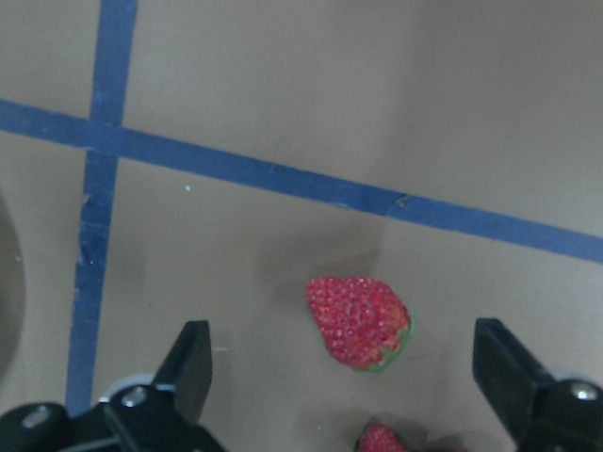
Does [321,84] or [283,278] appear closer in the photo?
[321,84]

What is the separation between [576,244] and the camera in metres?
0.16

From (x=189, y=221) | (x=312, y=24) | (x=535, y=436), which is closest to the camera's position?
(x=535, y=436)

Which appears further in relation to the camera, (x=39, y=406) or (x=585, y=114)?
(x=585, y=114)

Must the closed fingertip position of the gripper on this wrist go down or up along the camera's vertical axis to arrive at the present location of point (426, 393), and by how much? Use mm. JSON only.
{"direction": "down", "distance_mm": 33}

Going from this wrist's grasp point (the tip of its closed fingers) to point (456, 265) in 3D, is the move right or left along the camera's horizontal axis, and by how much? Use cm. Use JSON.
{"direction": "right", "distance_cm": 4.3}

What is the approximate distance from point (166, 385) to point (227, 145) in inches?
2.92

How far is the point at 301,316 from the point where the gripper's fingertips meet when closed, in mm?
18

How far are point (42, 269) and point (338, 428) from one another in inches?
5.27

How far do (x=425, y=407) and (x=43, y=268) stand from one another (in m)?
0.16

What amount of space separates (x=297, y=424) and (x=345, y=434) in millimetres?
22

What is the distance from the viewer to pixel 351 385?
0.18 m

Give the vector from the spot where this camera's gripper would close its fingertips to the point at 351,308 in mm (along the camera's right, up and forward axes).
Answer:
(3, 11, -13)

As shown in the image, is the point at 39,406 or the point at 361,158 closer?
the point at 39,406

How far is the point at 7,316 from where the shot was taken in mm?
159

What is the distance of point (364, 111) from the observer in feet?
0.46

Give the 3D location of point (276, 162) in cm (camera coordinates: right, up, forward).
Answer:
(-1.1, 2.1, 14.5)

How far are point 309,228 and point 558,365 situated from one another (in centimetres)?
12.4

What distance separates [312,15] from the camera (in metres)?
0.13

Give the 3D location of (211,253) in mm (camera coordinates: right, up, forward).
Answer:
(-35, -10, 156)

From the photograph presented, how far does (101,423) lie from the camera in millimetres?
94

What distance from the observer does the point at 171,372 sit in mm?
111

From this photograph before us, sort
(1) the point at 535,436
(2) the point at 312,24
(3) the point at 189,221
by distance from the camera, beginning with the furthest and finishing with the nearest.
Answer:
(3) the point at 189,221 → (2) the point at 312,24 → (1) the point at 535,436

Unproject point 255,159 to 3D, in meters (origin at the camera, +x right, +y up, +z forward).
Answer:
(-0.018, 0.021, 0.145)

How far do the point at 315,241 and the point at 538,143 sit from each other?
83mm

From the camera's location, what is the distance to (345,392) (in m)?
0.18

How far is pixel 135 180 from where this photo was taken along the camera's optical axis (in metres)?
0.14
